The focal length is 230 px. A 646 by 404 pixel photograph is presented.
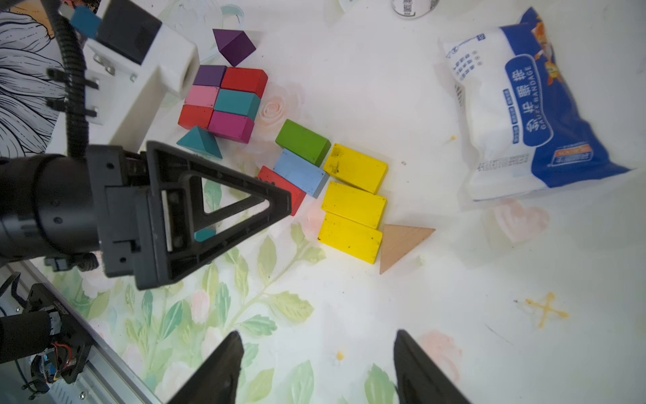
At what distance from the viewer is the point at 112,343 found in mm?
340

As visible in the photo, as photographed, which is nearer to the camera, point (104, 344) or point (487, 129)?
point (487, 129)

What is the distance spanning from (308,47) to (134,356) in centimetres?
46.1

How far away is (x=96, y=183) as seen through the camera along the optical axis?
0.365ft

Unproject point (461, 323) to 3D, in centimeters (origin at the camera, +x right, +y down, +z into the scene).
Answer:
(12.5, 9.0, 19.4)

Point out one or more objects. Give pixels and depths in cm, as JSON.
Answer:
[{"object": "table", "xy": [384, 88], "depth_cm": 24.6}, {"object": "green block", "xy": [301, 142], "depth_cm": 25.7}, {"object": "tan triangle", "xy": [402, 244], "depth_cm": 19.2}, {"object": "purple triangle", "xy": [232, 46], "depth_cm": 30.3}, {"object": "blue block", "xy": [300, 170], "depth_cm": 25.2}, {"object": "teal triangle", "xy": [199, 142], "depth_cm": 29.3}]

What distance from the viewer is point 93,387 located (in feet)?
1.11

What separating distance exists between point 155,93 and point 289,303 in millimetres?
211

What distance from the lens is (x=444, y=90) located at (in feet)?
0.73

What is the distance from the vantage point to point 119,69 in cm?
13.7

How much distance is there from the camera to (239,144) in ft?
1.00

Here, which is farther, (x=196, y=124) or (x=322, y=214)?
(x=196, y=124)

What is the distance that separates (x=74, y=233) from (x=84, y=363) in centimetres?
38.3

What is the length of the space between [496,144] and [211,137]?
32.3cm

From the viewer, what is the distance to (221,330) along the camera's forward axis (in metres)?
0.28

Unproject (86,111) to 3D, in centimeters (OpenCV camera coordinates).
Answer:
(-14.0, -5.6, 13.7)

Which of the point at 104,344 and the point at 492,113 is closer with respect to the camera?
the point at 492,113

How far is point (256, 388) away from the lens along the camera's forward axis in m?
0.25
